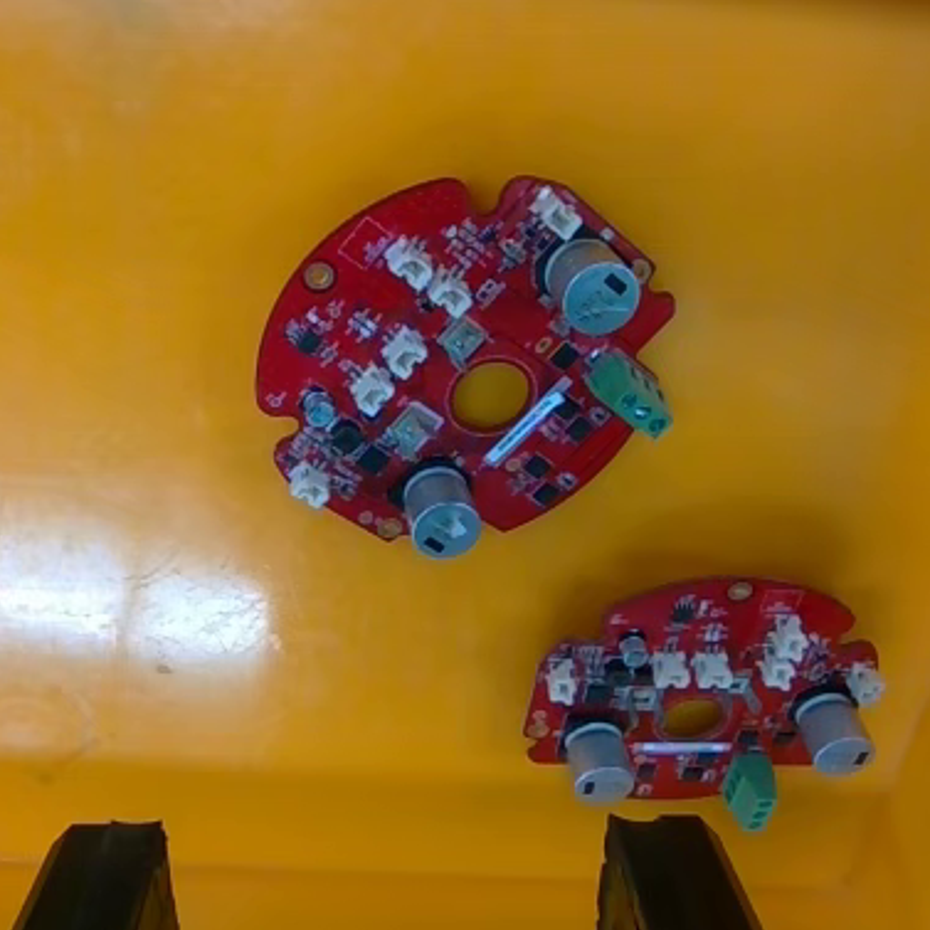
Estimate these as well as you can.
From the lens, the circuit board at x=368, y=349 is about 21.0 centimetres away.
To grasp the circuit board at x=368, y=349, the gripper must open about 8.4 centimetres.
